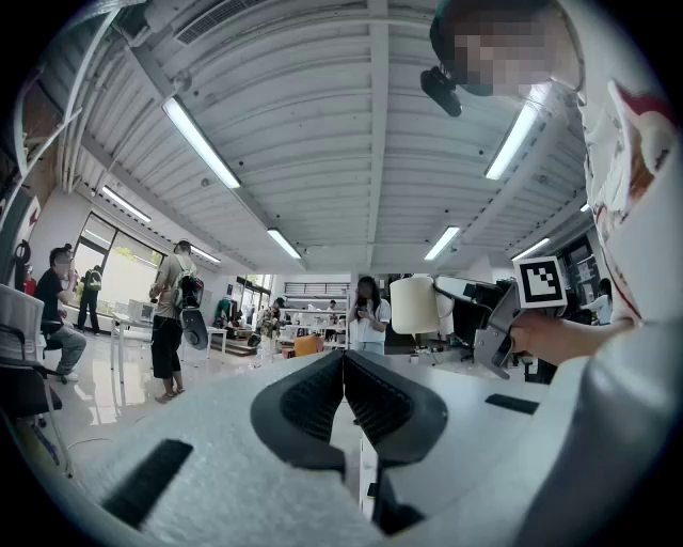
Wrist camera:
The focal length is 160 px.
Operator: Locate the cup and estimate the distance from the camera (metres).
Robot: (415, 306), 0.25 metres
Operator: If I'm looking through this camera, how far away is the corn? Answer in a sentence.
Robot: I can't tell, because I don't see any corn.
